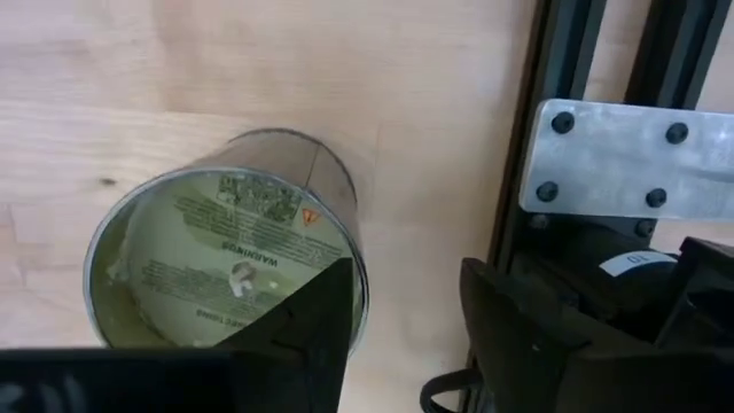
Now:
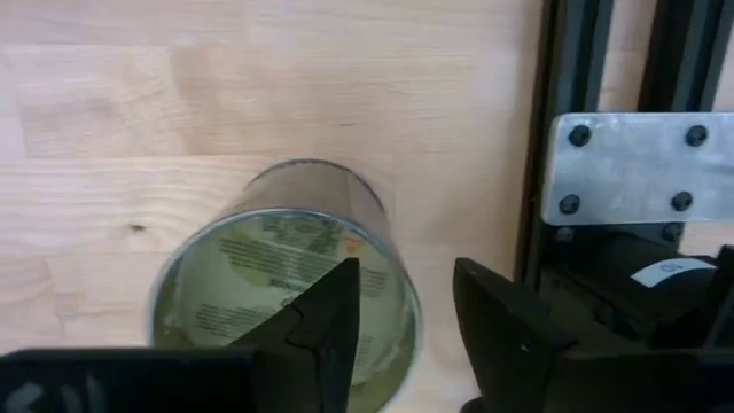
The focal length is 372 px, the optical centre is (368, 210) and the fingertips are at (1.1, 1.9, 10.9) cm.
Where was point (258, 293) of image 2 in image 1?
[210, 255]
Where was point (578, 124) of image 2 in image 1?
[563, 110]
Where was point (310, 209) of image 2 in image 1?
[269, 173]
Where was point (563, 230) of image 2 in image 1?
[539, 216]
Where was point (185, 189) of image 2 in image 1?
[160, 147]
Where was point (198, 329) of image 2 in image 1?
[144, 285]
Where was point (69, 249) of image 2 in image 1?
[36, 198]
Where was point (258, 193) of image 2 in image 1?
[221, 153]
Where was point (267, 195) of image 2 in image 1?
[229, 156]
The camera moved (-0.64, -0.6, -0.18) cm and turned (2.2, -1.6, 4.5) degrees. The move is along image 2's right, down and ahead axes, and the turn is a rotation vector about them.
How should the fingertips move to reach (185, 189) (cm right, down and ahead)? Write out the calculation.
Match in image 1: (160, 147)
Lens distortion: small
With the camera's turn undone = (160, 147) rotated by (-2.2, 1.6, -4.5) degrees = (171, 178)
Disparity in x = 171 - 185 = -14 px
Pixels from centre = 171 - 368 = -197 px
Depth = (focal length × move right - pixels from centre × move ahead) / disparity = (372 × (-0.64) - (-197) × (-0.18)) / (-14) = (-238.08 - 35.46) / (-14) = -273.54 / (-14) = 19.5 cm
Right of the camera ≈ -9.8 cm
Down from the camera ≈ -1.1 cm
Offset = (right, down, depth) - fingertips = (-9.8, -1.1, 19.5) - (1.1, 1.9, 10.9) = (-10.9, -3.0, 8.6) cm
Is that point where the fingertips would close? no
